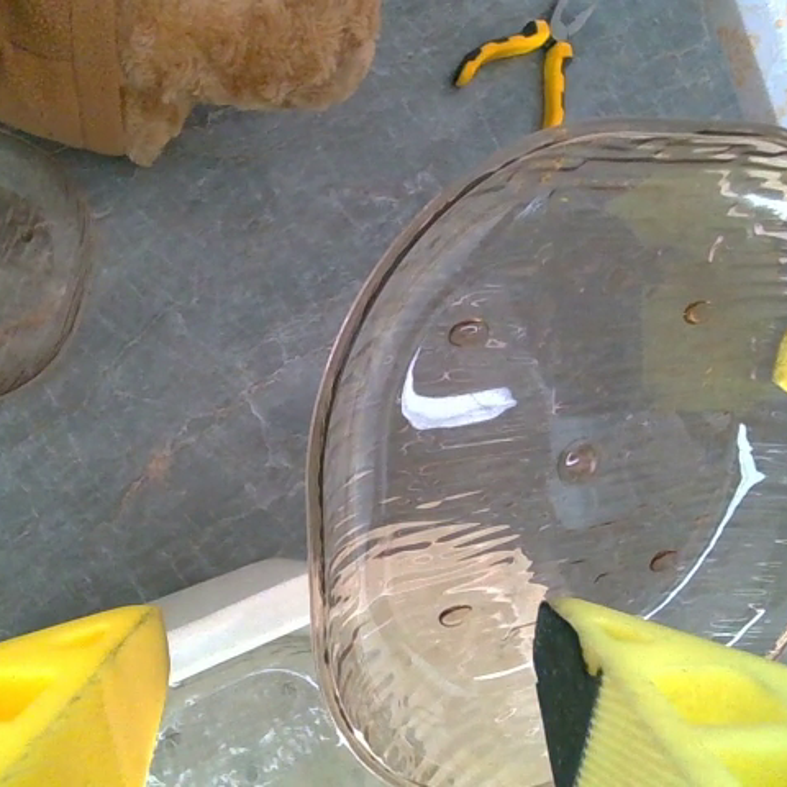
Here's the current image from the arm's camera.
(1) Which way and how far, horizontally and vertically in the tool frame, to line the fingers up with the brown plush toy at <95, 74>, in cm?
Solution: 11.4 left and 7.6 up
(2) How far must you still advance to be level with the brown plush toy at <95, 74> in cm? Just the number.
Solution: 24.7
